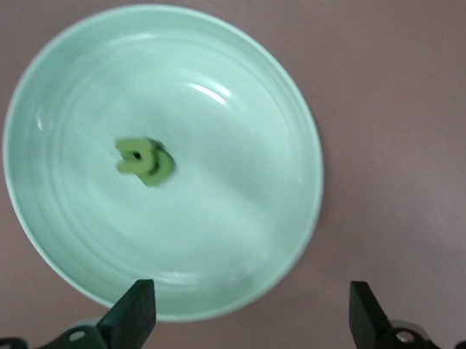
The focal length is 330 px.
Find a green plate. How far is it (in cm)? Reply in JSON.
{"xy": [279, 101], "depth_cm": 21.1}
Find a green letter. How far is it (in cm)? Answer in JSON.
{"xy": [142, 159], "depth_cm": 21.0}
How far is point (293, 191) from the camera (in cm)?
22.2
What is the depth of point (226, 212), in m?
0.234
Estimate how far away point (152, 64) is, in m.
0.215
